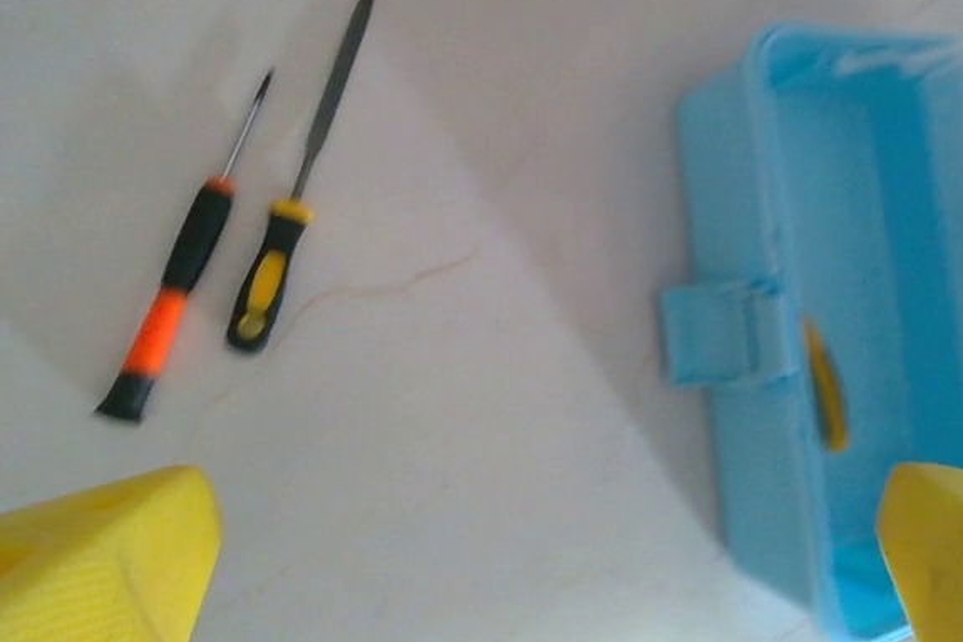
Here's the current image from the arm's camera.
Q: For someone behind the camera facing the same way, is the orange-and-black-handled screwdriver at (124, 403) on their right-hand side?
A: no
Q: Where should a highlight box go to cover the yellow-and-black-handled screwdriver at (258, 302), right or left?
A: left
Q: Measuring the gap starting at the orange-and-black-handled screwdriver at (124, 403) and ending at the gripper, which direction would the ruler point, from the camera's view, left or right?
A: right
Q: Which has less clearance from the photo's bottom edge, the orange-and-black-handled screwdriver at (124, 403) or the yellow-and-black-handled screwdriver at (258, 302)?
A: the orange-and-black-handled screwdriver
